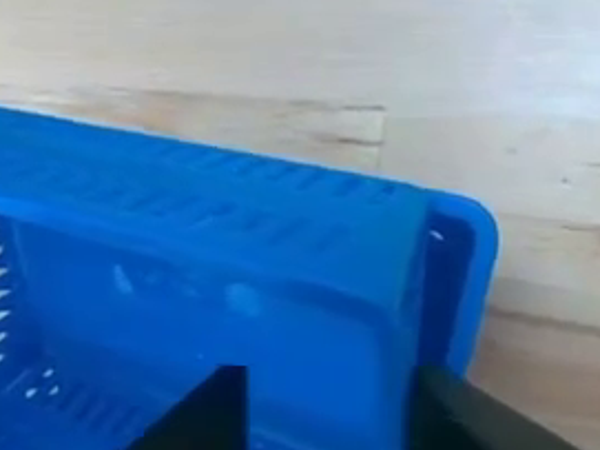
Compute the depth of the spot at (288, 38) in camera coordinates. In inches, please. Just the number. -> 8.8
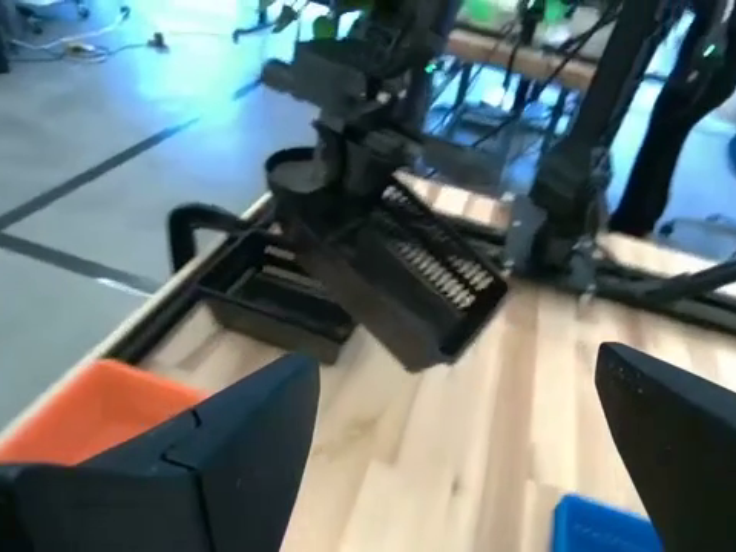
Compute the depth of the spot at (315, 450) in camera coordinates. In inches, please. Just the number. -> 16.4
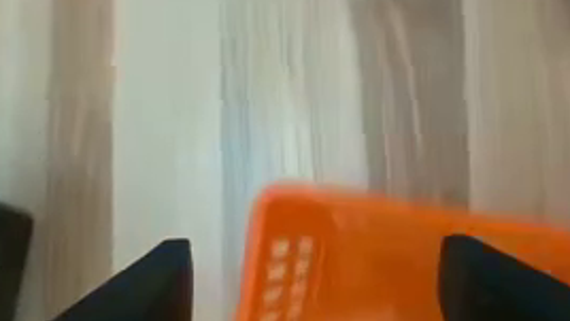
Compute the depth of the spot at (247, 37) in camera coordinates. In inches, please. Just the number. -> 10.1
